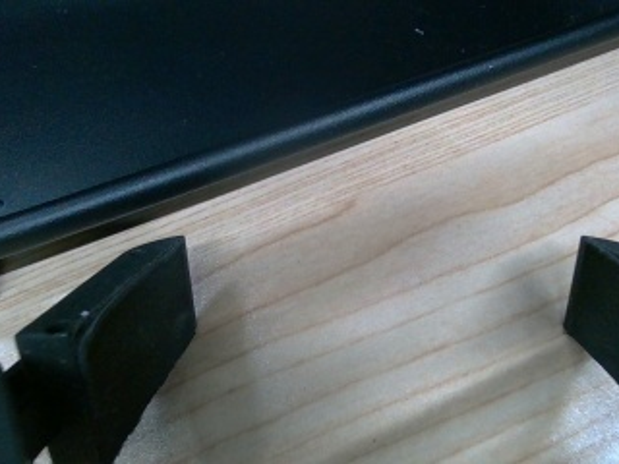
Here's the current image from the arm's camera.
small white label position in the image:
Small white label not visible
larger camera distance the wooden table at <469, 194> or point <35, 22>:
Point <35, 22>
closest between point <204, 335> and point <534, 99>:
Point <204, 335>
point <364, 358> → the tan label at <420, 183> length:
Not visible
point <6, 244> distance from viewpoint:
171 mm
